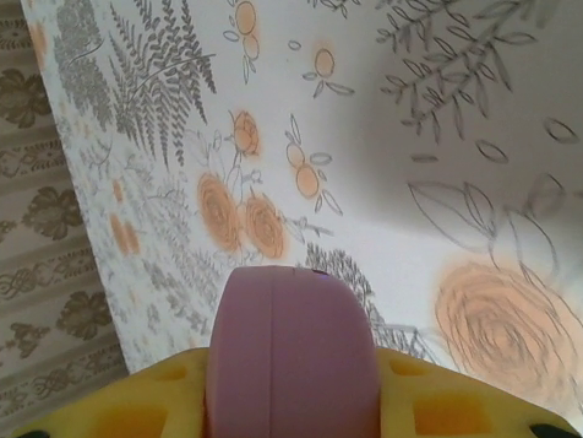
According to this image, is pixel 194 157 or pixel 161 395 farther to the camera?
pixel 194 157

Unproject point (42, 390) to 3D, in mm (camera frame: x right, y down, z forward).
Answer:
(-318, 218, 610)

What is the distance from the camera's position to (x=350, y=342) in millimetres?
77

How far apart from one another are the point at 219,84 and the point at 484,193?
12.1 centimetres

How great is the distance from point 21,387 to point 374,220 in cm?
61.3

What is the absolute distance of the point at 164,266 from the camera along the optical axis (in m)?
0.33

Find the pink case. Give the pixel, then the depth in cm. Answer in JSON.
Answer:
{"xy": [290, 357], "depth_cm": 7.3}

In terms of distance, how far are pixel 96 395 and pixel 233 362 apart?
2.2 centimetres

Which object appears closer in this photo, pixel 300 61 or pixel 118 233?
pixel 300 61

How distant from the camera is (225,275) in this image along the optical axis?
249 millimetres

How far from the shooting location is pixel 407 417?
0.230ft

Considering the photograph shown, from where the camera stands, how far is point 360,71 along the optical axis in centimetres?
12.9

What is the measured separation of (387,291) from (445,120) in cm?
5.9

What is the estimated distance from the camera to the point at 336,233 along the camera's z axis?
16.2 cm

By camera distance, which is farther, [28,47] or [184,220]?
[28,47]

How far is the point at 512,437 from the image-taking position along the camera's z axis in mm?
64

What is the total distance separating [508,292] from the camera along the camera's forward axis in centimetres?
11.5

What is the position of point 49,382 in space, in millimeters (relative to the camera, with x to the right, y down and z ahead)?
(-310, 209, 615)
